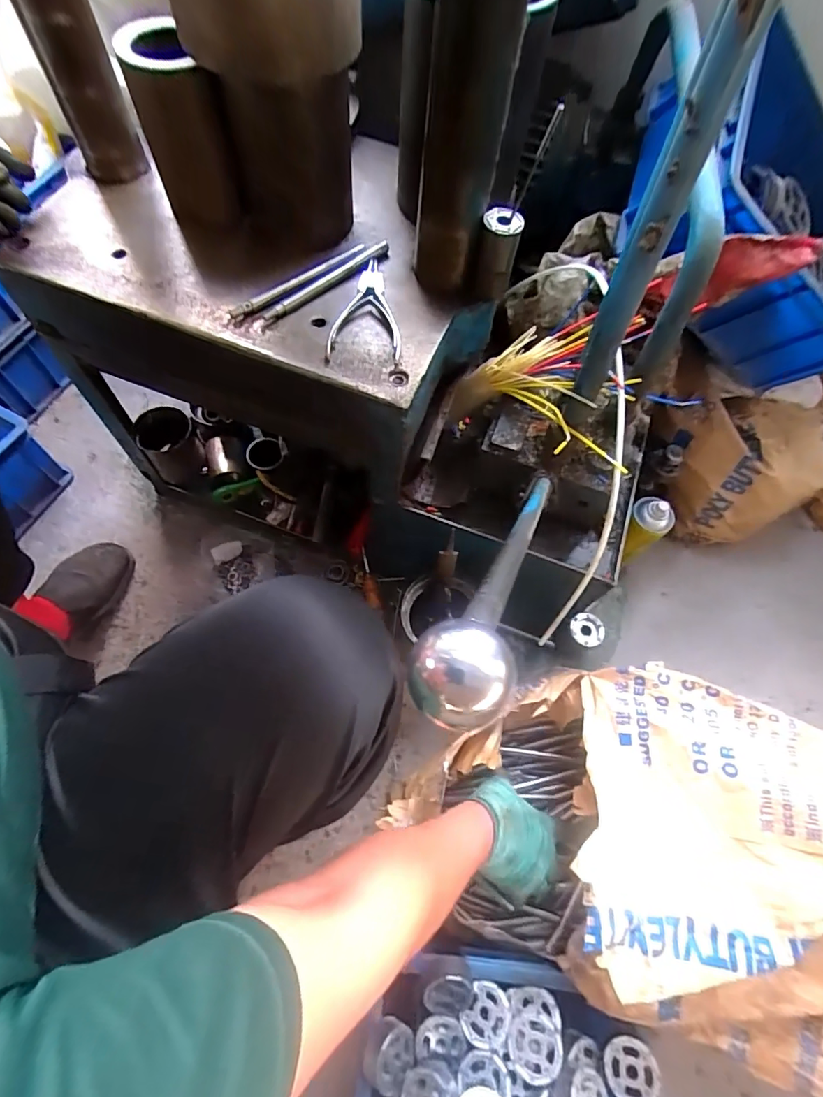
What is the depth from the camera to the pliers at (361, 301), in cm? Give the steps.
Opposite edges: (375, 260), (326, 363)
Real size parallel to the image plane ≈ 11.5 cm
Apparent size = sqrt((375 - 326)^2 + (363 - 260)^2) = 114 px
Focal length ≈ 490 px
Depth = focal length * real size / apparent size = 490 * 11.5 / 114 = 49.4 cm
